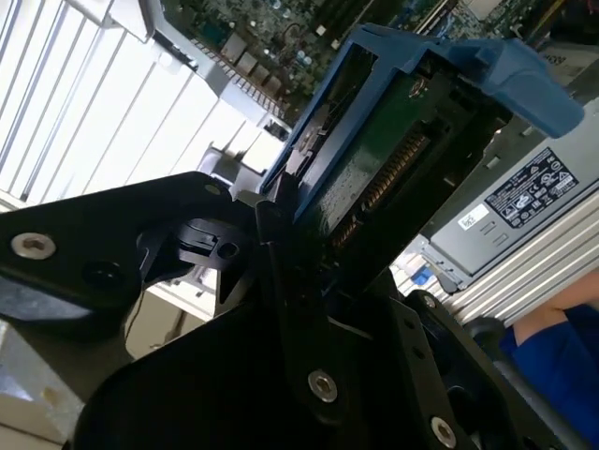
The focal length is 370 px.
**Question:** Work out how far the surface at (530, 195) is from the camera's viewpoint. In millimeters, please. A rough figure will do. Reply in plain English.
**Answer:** About 324 mm from the camera.

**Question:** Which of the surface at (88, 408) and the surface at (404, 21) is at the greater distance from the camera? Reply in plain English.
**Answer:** The surface at (404, 21) is further.

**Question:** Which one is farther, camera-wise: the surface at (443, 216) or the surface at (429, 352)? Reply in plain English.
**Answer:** The more distant is the surface at (443, 216).

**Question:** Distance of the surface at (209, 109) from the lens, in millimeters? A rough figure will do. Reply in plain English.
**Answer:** I'd say 451 mm.

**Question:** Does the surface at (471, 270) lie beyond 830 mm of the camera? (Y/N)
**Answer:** N

